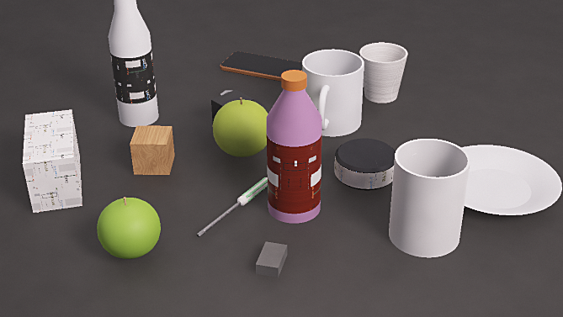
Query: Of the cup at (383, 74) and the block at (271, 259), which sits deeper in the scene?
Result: cup
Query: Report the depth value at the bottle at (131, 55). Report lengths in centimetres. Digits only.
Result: 116.8
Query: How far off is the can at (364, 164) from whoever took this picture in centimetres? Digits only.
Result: 107.3
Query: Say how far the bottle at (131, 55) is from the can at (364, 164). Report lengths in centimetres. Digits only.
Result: 37.4
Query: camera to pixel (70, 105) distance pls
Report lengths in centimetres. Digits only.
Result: 129.0
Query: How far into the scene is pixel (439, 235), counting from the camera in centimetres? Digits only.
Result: 94.7
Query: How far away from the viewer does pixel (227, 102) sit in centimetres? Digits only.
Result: 119.3
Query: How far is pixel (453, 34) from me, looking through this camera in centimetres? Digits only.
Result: 151.0
